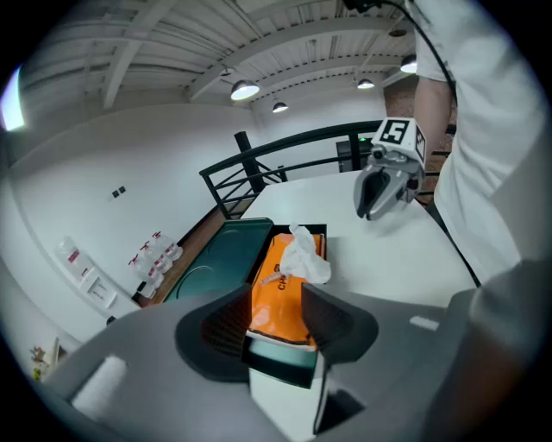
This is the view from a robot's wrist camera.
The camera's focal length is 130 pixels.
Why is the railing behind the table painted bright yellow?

The railing isn't yellow; it is black.

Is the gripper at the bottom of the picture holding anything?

Its jaws are on either side of an orange package, but it isn't clear whether they are gripping it.

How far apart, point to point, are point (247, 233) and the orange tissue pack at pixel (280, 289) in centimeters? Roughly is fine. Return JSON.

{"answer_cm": 14}

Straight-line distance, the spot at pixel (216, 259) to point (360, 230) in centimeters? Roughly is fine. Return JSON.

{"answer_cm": 31}

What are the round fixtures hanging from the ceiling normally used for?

Lighting the room.

